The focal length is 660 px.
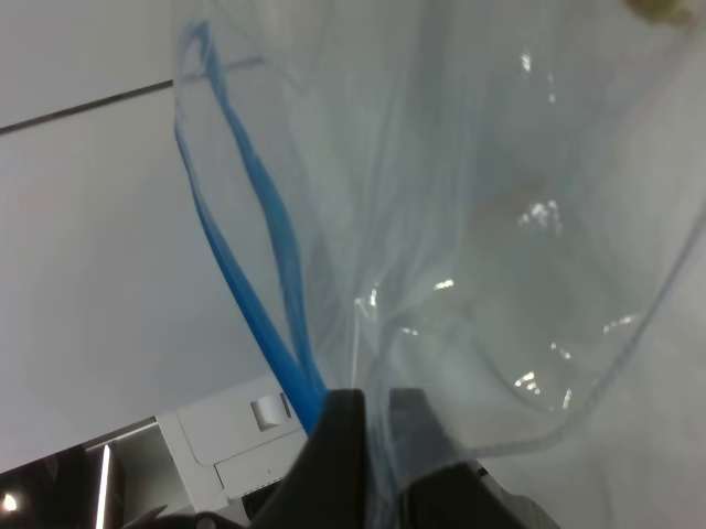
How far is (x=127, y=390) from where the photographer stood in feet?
2.342

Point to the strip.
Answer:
(292, 270)
